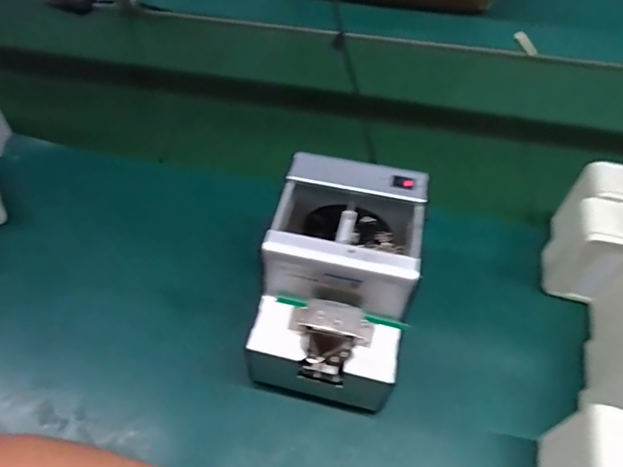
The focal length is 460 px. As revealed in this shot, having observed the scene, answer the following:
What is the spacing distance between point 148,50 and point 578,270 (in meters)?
0.873

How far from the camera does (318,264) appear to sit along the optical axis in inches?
14.51

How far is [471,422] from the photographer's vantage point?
17.76 inches

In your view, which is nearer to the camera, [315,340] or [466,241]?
[315,340]

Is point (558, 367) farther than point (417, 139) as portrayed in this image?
No

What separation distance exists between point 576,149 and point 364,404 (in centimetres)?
52.1

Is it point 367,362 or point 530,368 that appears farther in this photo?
point 530,368

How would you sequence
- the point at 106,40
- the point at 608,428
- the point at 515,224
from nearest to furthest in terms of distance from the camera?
the point at 608,428 → the point at 515,224 → the point at 106,40

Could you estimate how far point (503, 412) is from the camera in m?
0.452

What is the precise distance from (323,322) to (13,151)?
53.4 centimetres

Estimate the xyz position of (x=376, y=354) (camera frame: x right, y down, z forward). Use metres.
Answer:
(0.054, 0.101, 0.393)

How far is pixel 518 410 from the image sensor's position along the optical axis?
45.3 cm

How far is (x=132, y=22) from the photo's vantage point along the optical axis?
2.864ft

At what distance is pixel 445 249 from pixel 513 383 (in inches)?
6.12

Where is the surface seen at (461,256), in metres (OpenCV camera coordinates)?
(0.172, 0.026, 0.547)

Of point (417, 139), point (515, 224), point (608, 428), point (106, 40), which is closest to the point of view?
point (608, 428)

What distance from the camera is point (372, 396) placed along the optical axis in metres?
0.408

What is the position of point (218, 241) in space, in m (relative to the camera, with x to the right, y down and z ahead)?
(-0.157, 0.014, 0.772)

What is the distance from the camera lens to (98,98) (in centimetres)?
77.7

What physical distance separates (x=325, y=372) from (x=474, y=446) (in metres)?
0.168

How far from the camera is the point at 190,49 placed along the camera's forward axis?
996 millimetres

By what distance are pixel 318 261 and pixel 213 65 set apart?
2.762 feet

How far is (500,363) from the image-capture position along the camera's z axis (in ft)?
1.587
